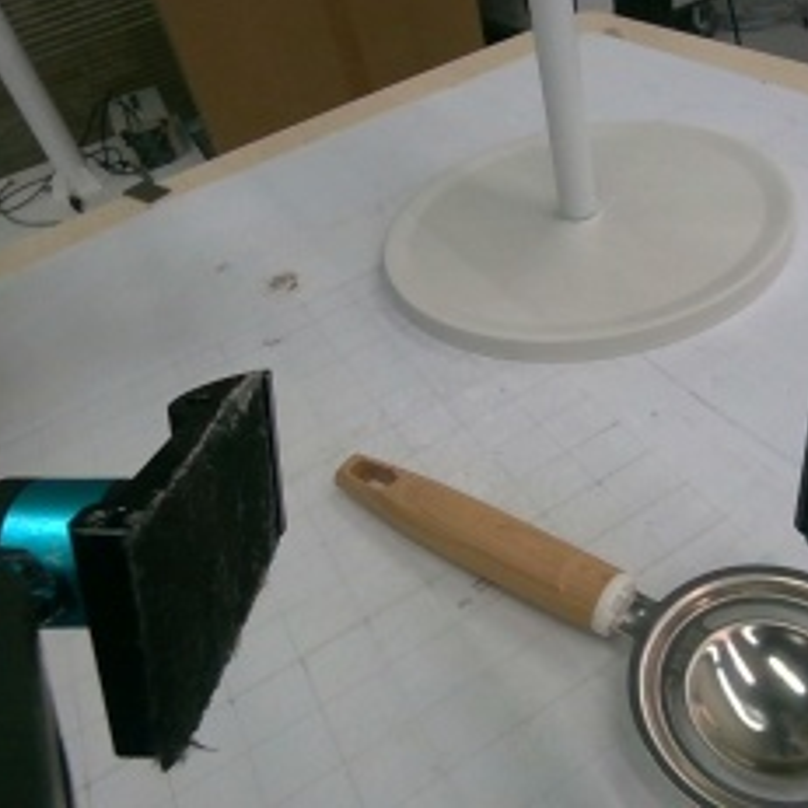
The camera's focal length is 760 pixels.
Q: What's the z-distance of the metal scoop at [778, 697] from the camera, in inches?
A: 7.6 inches
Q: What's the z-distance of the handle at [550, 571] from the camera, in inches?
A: 8.9 inches
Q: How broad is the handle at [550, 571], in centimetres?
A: 2.0 centimetres
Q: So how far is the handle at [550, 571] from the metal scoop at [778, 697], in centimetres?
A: 6.8 centimetres
